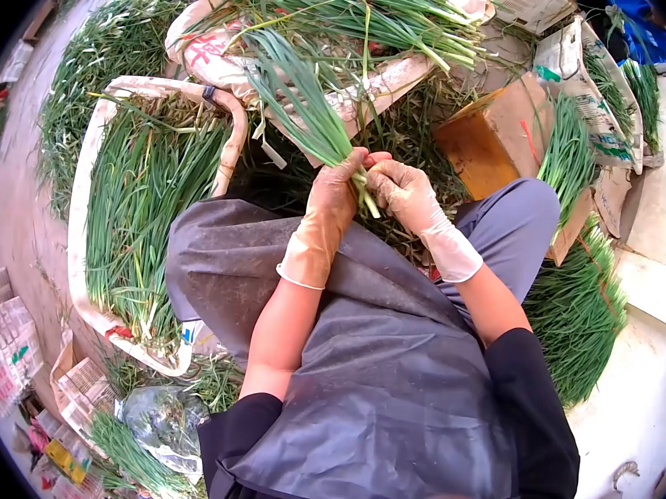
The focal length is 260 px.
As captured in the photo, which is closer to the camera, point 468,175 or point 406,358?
point 406,358

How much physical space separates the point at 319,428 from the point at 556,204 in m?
0.499

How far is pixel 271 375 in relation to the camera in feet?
1.043

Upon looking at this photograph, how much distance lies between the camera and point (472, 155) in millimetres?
629

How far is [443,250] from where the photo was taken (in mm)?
305

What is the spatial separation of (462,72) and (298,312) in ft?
3.219

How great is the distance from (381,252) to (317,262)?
6.63 inches

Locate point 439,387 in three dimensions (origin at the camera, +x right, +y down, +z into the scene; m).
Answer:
(0.100, 0.132, 0.202)

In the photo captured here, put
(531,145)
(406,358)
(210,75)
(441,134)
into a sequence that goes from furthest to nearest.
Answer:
1. (441,134)
2. (531,145)
3. (210,75)
4. (406,358)

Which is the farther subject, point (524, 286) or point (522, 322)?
point (524, 286)

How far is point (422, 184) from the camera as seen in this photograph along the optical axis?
29.5 cm

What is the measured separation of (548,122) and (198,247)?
83.0 cm

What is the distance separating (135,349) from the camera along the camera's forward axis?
481 mm

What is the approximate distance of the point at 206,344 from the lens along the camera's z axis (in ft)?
2.929

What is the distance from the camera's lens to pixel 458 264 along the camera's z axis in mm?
305

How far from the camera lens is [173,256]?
30.1 centimetres

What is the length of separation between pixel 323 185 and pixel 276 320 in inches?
7.64

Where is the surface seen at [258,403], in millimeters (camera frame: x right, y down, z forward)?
(-89, 177, 247)

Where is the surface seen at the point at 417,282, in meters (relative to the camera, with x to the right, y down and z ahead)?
(0.149, 0.058, 0.433)

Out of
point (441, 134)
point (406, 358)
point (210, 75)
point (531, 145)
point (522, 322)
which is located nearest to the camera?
point (406, 358)

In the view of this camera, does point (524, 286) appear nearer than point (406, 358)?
No

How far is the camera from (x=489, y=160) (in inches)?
22.62

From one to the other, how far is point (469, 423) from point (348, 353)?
169 mm
